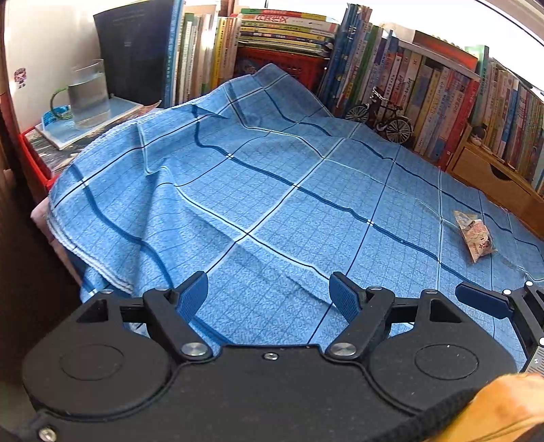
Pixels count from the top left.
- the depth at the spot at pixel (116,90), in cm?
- Around 40.0 cm.
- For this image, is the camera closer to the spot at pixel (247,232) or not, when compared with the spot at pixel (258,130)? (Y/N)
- Y.
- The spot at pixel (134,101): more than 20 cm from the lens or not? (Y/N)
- Y.
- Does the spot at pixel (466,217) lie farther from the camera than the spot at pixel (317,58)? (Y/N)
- N.
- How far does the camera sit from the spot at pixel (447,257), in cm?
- Around 27.8 cm.
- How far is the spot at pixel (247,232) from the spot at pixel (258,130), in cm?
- Around 23.7 cm.
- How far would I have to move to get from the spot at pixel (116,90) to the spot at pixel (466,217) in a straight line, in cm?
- Around 67.0 cm.
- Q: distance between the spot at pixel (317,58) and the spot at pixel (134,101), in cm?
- Around 39.2 cm.
